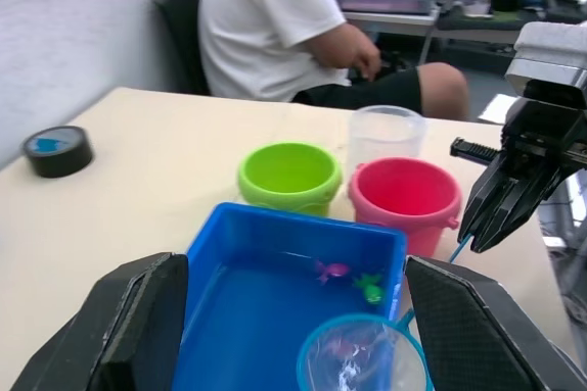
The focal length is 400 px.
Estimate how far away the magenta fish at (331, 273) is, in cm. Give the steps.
True size ≈ 2.9 cm
Opposite edges: (317, 272), (344, 275)
Apparent size = √((344 − 317)² + (275 − 272)²) = 27 px
Depth = focal length × true size ÷ apparent size = 400 × 2.9 ÷ 27 = 43.0 cm
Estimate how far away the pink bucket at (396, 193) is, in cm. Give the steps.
True size ≈ 11.7 cm
Opposite edges: (356, 168), (452, 228)
Apparent size = √((452 − 356)² + (228 − 168)²) = 113 px
Depth = focal length × true size ÷ apparent size = 400 × 11.7 ÷ 113 = 41.4 cm
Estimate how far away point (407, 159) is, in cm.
43.7
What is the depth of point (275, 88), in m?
0.966
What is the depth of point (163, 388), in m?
0.075
